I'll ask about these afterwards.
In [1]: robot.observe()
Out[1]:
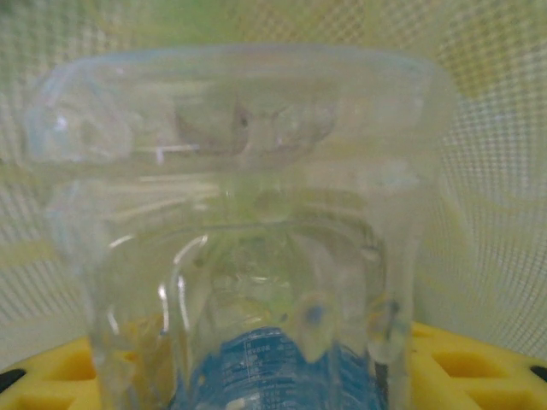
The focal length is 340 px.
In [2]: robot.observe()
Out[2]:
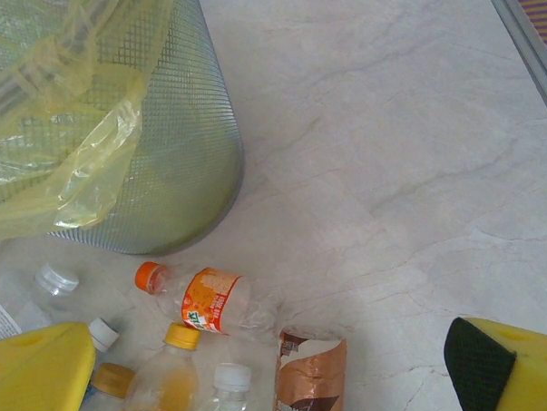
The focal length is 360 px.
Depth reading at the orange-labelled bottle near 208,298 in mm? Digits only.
312
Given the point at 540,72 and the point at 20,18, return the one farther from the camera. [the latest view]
point at 540,72
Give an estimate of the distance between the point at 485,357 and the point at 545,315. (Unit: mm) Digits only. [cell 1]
103
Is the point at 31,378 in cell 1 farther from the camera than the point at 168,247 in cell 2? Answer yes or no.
no
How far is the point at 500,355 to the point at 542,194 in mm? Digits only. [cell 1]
80
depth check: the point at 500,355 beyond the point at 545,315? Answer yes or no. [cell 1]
no
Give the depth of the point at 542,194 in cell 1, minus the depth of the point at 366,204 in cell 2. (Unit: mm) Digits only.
-261
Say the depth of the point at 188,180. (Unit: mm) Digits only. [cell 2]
282
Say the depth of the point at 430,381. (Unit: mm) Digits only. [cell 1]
60
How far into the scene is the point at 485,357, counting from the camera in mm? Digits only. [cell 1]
67
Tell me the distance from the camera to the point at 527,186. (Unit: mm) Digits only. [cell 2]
363
